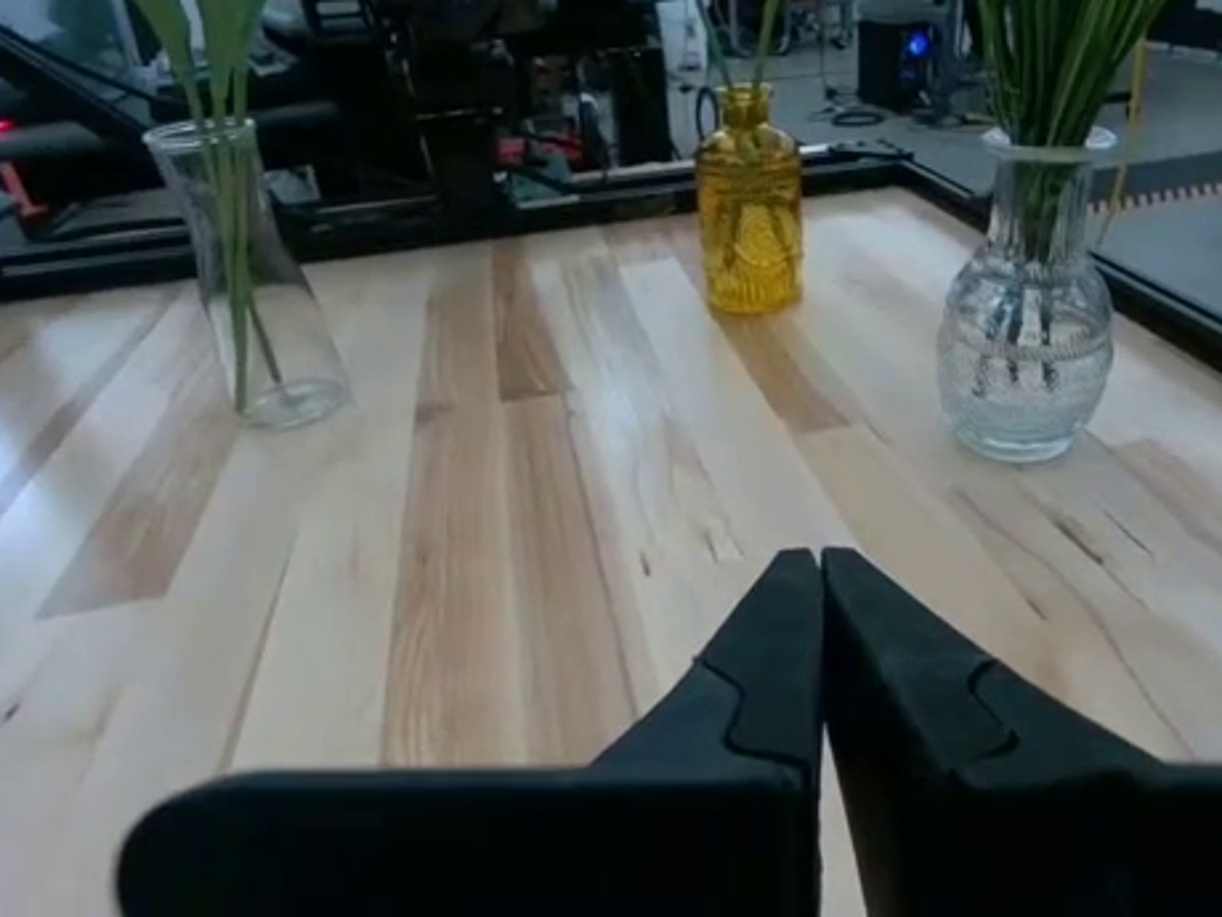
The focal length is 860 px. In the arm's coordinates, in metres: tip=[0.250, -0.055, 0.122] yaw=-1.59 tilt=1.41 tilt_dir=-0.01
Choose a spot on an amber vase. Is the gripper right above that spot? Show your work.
Amber vase: at (745, 158)
Where the gripper would land: below the picture
Gap right in the picture ~ -0.012 m
Gap up in the picture ~ 0.438 m
Picture right, in the arm's axes = (cos(yaw), sin(yaw)) = (cos(-1.59), sin(-1.59)) = (-0.019, -1.000)
Picture up, in the arm's axes = (-sin(yaw), cos(yaw)) = (1.000, -0.019)
Move = gap right * picture right + gap up * picture up = -0.012 * (-0.019, -1.000) + 0.438 * (1.000, -0.019) = (0.438, 0.004) m
Goal = tip + move = (0.250, -0.055) + (0.438, 0.004) = (0.688, -0.051) m
Distance to move = sqrt(0.438**2 + 0.004**2) = 0.438 m
Lined up (within 0.02 m)? 0.438 >= 0.02, so no
